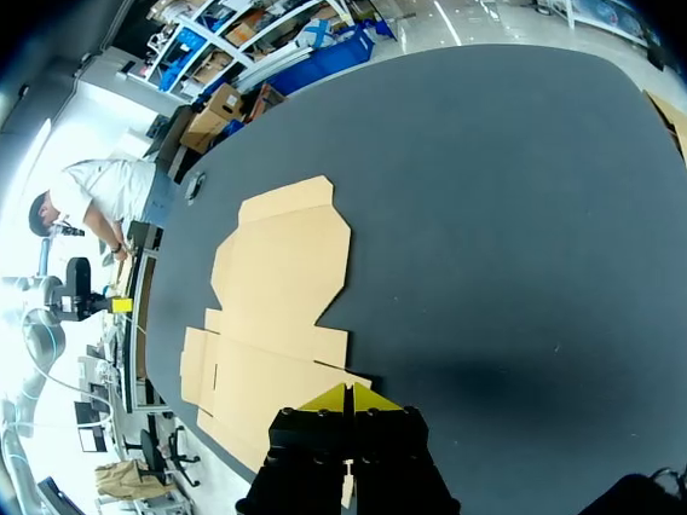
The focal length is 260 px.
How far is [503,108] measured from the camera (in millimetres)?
212

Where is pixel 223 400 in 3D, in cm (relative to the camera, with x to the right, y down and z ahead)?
(-18.4, 21.0, 30.7)

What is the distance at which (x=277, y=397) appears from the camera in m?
0.257

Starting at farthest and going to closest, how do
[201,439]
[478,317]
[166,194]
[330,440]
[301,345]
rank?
[166,194] → [201,439] → [301,345] → [478,317] → [330,440]

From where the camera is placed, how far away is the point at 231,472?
1.215 meters

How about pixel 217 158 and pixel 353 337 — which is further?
pixel 217 158

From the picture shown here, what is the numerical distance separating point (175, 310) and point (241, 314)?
0.914 feet

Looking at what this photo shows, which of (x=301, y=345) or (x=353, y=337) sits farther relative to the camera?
(x=301, y=345)

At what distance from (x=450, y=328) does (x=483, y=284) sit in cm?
4.5

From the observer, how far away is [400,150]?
267 millimetres

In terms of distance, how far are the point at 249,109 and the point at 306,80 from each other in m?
0.636

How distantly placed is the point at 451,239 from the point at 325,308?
141 millimetres

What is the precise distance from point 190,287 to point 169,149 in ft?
6.155

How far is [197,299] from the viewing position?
421 millimetres

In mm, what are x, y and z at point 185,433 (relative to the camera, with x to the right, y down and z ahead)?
(-1553, 1636, 1659)

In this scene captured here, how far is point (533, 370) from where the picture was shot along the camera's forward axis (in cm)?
14.0

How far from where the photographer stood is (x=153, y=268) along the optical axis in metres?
1.176

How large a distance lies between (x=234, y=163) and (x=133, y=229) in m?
1.537

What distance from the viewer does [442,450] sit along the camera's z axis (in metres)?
0.154

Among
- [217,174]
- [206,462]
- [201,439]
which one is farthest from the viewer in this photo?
[206,462]

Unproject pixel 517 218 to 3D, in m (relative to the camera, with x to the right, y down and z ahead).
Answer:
(0.149, -0.038, 0.182)

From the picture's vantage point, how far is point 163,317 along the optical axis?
0.517 metres

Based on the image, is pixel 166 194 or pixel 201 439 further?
pixel 166 194
